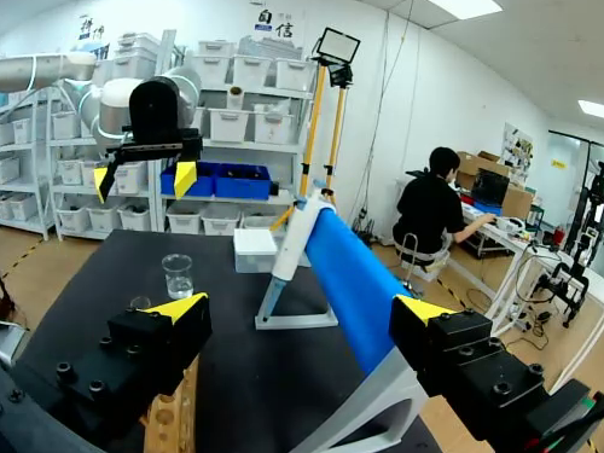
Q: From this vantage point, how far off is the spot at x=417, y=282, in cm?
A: 207.2 centimetres.
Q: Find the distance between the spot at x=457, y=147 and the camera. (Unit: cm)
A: 277.4 centimetres.
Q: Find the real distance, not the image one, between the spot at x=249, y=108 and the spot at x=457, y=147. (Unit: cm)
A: 261.9 centimetres.
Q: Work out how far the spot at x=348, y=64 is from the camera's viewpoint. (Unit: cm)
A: 159.7 centimetres.
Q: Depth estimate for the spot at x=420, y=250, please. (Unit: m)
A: 1.630 metres.
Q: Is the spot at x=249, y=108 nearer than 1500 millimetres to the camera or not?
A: No.
